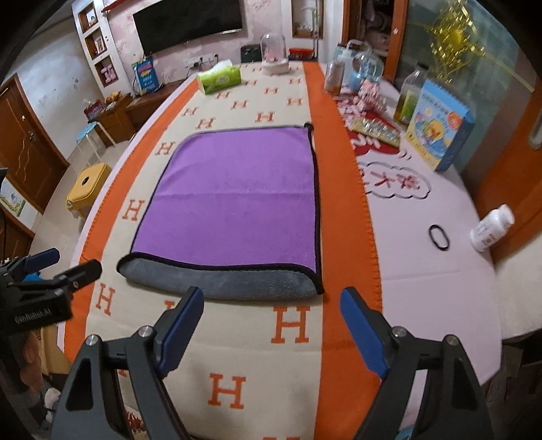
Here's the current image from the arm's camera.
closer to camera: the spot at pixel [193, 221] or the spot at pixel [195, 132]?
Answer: spot at pixel [193, 221]
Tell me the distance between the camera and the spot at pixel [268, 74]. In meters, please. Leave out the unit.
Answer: 0.60
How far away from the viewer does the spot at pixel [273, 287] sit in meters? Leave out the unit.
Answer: 0.23
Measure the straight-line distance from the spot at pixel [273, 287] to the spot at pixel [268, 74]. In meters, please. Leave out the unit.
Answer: 0.75
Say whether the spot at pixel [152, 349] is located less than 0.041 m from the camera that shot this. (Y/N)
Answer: N.
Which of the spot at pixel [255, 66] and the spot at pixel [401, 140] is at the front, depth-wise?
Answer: spot at pixel [401, 140]
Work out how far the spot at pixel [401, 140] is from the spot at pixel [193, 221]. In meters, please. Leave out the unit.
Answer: 0.48
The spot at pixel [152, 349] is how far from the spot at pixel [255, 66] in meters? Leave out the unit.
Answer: 0.97
